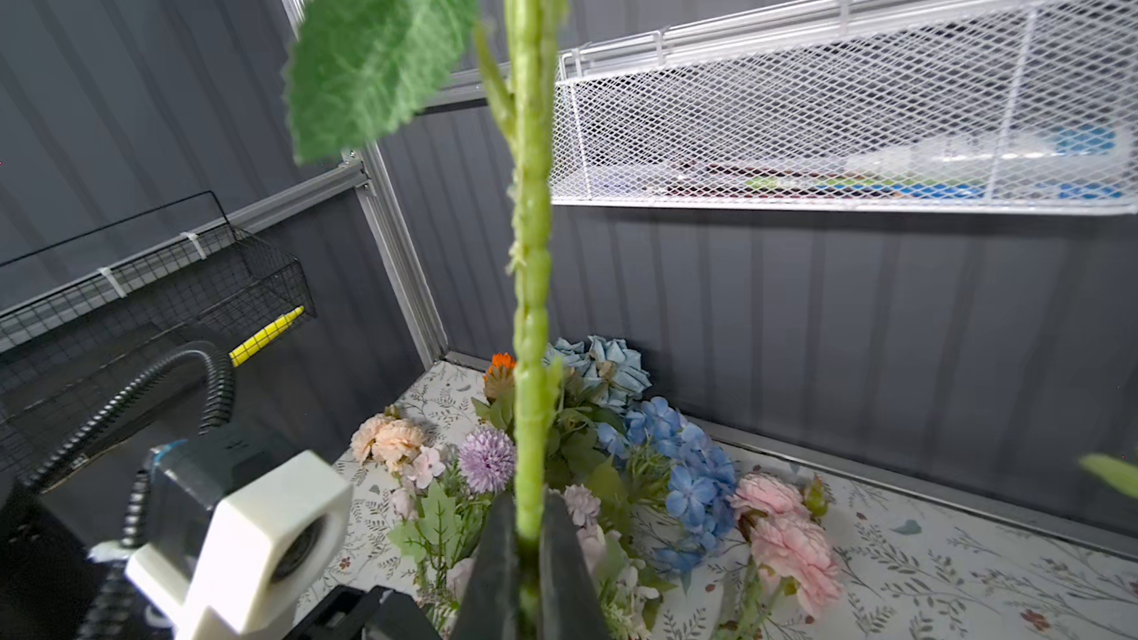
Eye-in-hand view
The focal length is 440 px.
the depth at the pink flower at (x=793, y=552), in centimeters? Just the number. 38.6
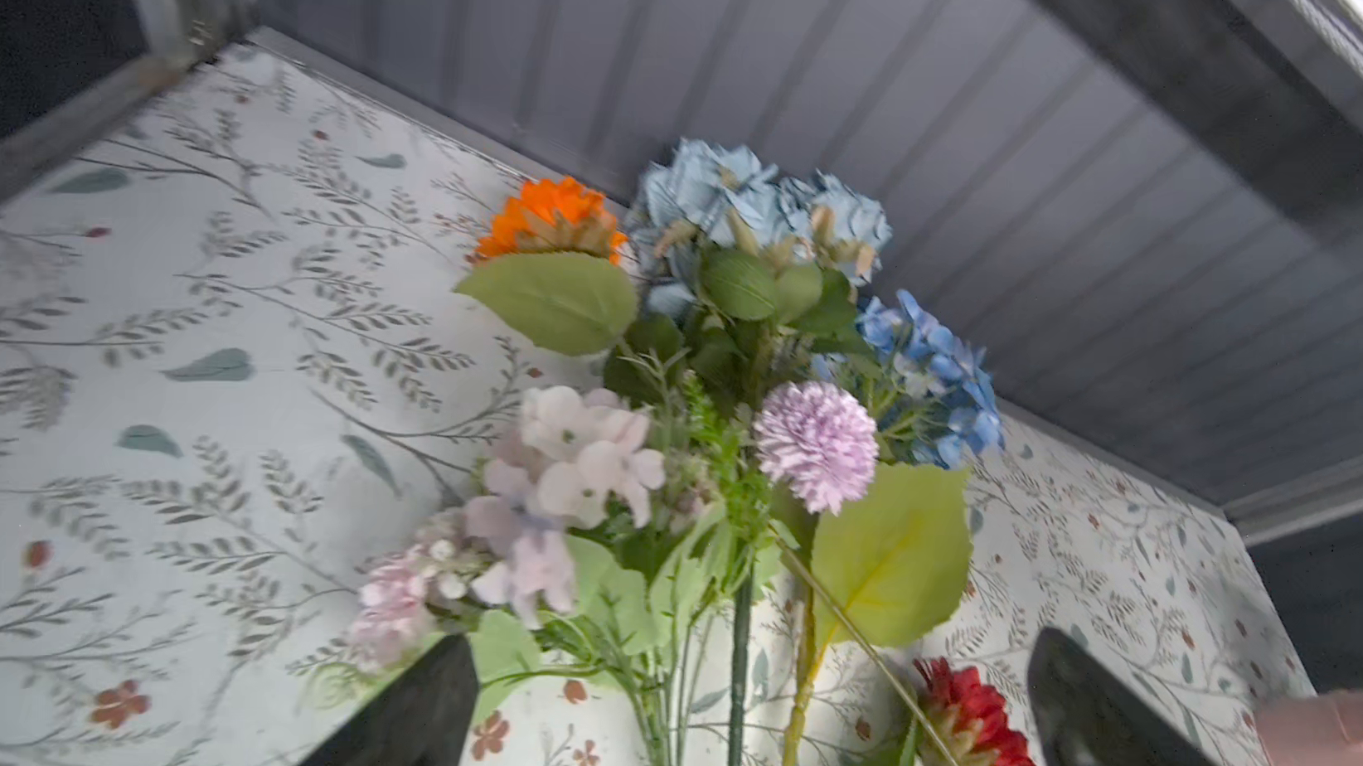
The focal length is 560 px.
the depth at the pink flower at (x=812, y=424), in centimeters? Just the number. 26.1
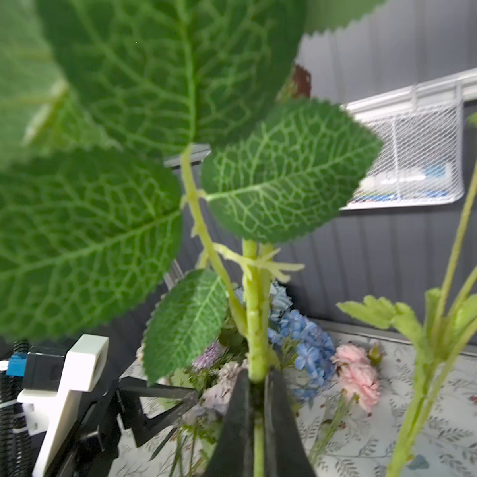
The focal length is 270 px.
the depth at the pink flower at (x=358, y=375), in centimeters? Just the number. 46.1
